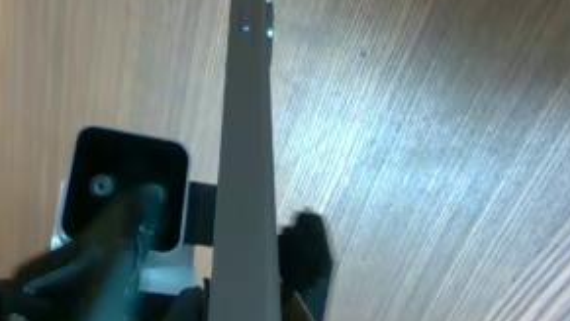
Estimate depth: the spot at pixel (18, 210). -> Approximately 72.4 cm.
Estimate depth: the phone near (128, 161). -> Approximately 22.7 cm.
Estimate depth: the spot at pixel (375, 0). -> Approximately 37.5 cm.
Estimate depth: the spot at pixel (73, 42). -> Approximately 54.8 cm.
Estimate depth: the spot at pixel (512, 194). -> Approximately 38.0 cm.
